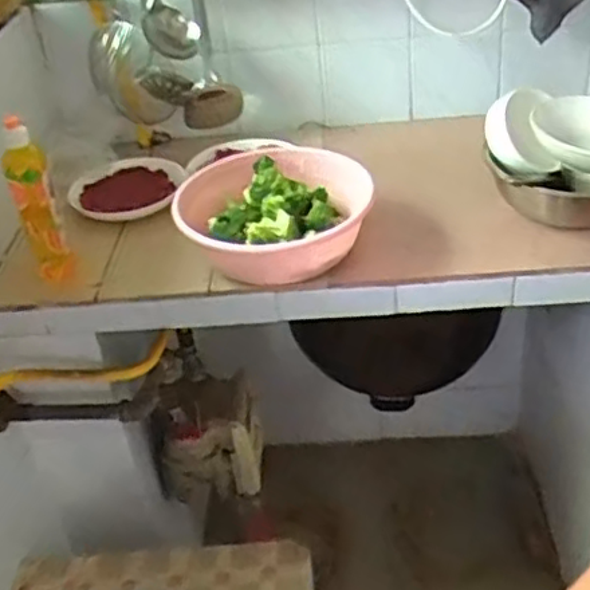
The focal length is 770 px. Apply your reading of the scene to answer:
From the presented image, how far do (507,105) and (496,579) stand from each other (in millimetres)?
870

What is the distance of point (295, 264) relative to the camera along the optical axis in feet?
2.984

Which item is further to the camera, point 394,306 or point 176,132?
point 176,132

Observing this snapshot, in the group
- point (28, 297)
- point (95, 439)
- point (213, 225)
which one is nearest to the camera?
point (213, 225)

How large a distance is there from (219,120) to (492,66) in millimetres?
432

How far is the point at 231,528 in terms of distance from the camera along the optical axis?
144.4cm

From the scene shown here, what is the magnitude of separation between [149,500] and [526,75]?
91.4 cm

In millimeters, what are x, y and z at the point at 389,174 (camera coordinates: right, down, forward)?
(131, -166, 1049)

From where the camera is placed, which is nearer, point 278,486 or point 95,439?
point 95,439

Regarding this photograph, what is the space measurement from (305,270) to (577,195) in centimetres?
33.8

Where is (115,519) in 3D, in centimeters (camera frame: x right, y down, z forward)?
(-28.9, 36.3, 127.2)

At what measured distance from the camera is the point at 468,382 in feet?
5.136

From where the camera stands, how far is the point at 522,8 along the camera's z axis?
41.93 inches

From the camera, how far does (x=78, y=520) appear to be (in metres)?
1.231

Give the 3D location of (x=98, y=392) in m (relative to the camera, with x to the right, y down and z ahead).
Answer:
(-0.266, 0.131, 1.058)

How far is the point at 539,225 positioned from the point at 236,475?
24.65 inches

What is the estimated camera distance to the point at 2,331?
99.4 centimetres

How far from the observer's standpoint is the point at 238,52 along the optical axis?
1219 mm

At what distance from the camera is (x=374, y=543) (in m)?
1.590

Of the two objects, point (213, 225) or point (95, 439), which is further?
point (95, 439)

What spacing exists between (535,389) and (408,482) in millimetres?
375

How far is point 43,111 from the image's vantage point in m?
1.167

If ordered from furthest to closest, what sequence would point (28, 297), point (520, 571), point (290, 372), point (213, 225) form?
point (290, 372), point (520, 571), point (28, 297), point (213, 225)
